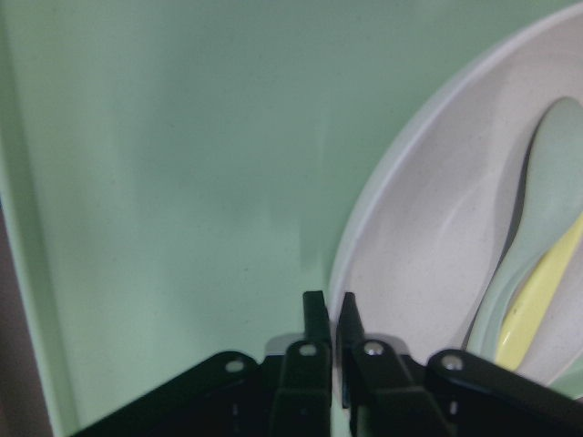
Which is further into the scene, pixel (x=26, y=250) or pixel (x=489, y=146)?
The farther one is pixel (x=489, y=146).
What depth would a depth sensor at the camera report for the plate at (x=428, y=272), in centimetres?
Roughly 19.5 cm from the viewpoint.
Pixel (x=471, y=279) or pixel (x=342, y=303), farther from camera?
Pixel (x=471, y=279) is the more distant one.
Please tell me the depth of pixel (x=229, y=111) as seen from the camera. Give it in centimetres.
Maybe 15.0 cm.
I'd like the distance from the camera to pixel (x=148, y=126). Give it in centimetres.
14.2 cm.
Give me the depth of pixel (x=377, y=385). Give it in centimetres.
Looks like 9.7 cm.
